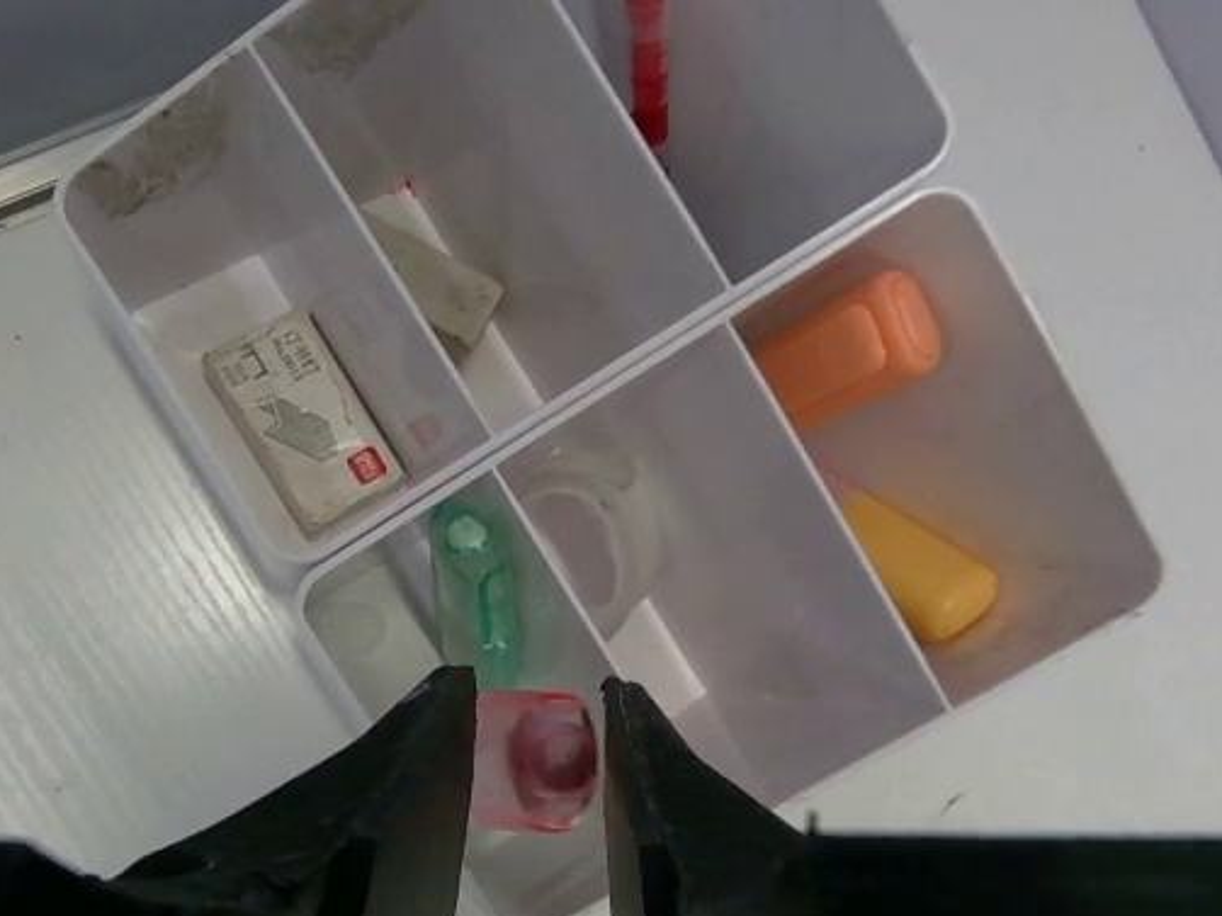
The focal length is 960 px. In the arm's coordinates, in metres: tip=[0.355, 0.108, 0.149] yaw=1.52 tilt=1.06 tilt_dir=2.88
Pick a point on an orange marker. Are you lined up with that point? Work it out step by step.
Orange marker: pixel (870, 341)
Going straight down, the gripper lands at: (528, 698)
Gap right in the image ~ 0.075 m
Gap up in the image ~ 0.074 m
Image right, in the arm's axes = (cos(yaw), sin(yaw)) = (cos(1.52), sin(1.52)) = (0.051, 0.999)
Image up, in the arm's axes = (-sin(yaw), cos(yaw)) = (-0.999, 0.051)
Move = gap right * image right + gap up * image up = 0.075 * (0.051, 0.999) + 0.074 * (-0.999, 0.051) = (-0.070, 0.079) m
New position = tip + move = (0.355, 0.108) + (-0.070, 0.079) = (0.285, 0.187) m
Length of the move = sqrt((-0.070)**2 + 0.079**2) = 0.106 m
Lined up (within 0.02 m)? 0.106 >= 0.02, so no
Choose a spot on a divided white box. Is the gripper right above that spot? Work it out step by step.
Divided white box: pixel (470, 115)
Going straight down, the gripper lands at: (528, 698)
Gap right in the image ~ 0.002 m
Gap up in the image ~ 0.138 m
Image right, in the arm's axes = (cos(yaw), sin(yaw)) = (cos(1.52), sin(1.52)) = (0.051, 0.999)
Image up, in the arm's axes = (-sin(yaw), cos(yaw)) = (-0.999, 0.051)
Move = gap right * image right + gap up * image up = 0.002 * (0.051, 0.999) + 0.138 * (-0.999, 0.051) = (-0.138, 0.009) m
New position = tip + move = (0.355, 0.108) + (-0.138, 0.009) = (0.217, 0.117) m
Length of the move = sqrt((-0.138)**2 + 0.009**2) = 0.138 m
Lined up (within 0.02 m)? 0.138 >= 0.02, so no
